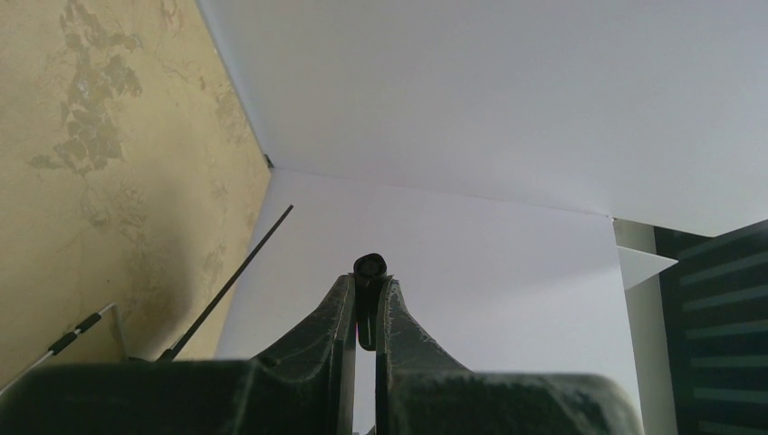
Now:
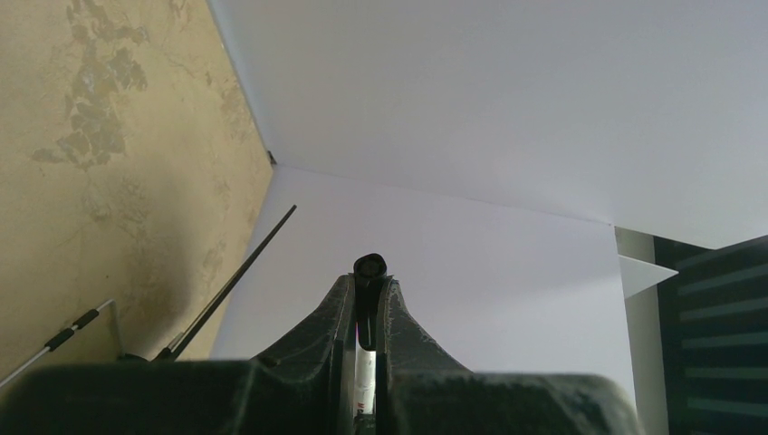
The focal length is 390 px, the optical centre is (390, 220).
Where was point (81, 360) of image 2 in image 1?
[85, 363]
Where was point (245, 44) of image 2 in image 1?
[238, 49]
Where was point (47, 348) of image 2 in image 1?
[51, 352]
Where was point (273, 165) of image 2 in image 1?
[271, 168]
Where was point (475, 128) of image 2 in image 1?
[469, 123]
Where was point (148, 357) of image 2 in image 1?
[151, 359]
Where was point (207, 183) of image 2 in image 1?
[205, 187]
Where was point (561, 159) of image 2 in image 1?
[556, 152]
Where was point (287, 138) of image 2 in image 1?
[283, 140]
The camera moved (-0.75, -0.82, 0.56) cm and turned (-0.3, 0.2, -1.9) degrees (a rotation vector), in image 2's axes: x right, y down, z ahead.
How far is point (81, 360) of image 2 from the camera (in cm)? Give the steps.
In image 1: (85, 363)
Lens distortion: small
With the camera's turn undone = (85, 363) rotated by (0.3, -0.2, 1.9) degrees = (79, 351)
Shift in y = 351 - 360 = -9 px, too small to triangulate
Depth ≈ 45.8 cm
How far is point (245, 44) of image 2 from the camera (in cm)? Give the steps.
In image 1: (238, 49)
Lens distortion: small
With the camera's turn undone = (238, 49) rotated by (0.3, -0.2, 1.9) degrees = (242, 41)
Shift in x = 242 - 245 = -3 px, too small to triangulate
Depth ≈ 67.8 cm
